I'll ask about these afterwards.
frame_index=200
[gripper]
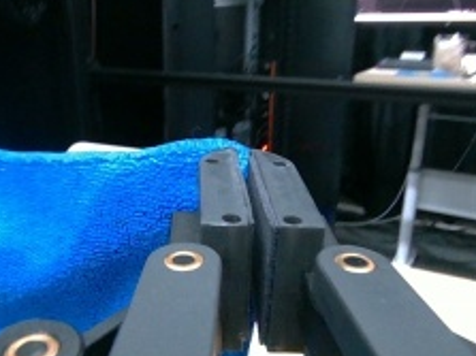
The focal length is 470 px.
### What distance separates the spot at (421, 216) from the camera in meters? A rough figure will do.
2.1 metres.

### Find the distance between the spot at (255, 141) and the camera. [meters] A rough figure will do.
2.2 metres.

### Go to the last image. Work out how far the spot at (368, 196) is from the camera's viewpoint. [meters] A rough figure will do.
2.1 metres.

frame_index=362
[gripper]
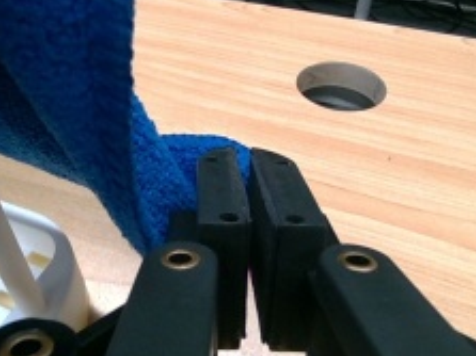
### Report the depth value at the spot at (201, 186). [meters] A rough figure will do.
0.1 metres.

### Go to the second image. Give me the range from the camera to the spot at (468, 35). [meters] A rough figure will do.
1.6 metres.

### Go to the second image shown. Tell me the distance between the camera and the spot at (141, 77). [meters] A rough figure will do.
0.3 metres.

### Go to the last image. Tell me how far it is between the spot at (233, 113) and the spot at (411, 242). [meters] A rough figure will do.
0.1 metres.

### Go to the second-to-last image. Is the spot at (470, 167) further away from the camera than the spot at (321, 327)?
Yes.

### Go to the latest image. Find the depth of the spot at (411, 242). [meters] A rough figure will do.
0.2 metres.

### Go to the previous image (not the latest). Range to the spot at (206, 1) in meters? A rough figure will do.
1.6 metres.

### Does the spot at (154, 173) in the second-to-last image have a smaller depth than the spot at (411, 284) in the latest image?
No.

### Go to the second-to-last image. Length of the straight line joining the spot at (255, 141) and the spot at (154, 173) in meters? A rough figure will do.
2.0 metres.

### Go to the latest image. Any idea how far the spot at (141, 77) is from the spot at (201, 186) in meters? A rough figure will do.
0.2 metres.

